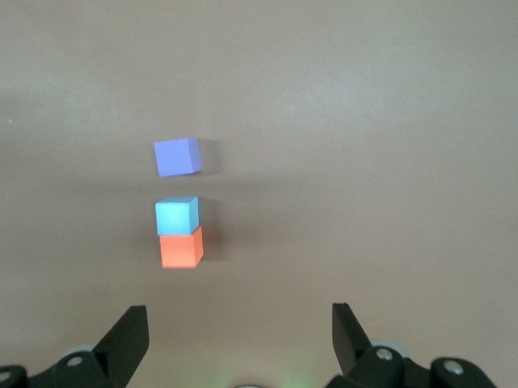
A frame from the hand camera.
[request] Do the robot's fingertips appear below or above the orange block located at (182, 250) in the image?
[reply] below
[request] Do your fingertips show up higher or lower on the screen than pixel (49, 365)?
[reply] higher
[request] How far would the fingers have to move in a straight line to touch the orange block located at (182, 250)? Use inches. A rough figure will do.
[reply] 17 inches
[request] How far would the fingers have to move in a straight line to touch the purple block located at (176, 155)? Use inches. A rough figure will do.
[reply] 16 inches
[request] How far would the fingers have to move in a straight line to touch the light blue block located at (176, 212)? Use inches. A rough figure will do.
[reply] 16 inches
